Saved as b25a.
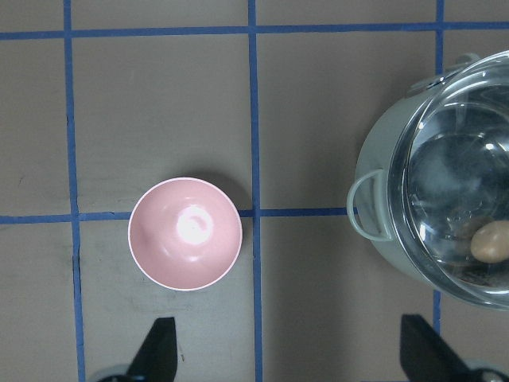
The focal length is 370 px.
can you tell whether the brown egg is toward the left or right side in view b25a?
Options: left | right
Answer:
right
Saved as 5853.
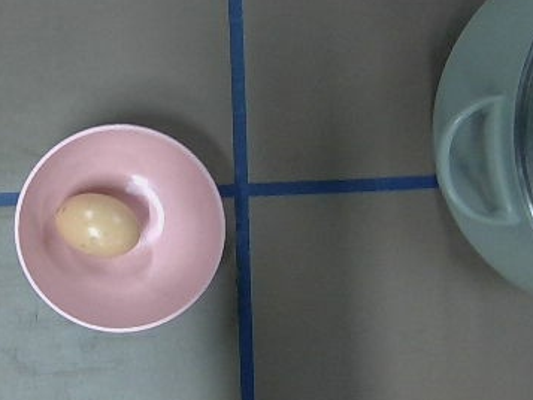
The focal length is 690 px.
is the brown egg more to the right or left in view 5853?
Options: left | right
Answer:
left
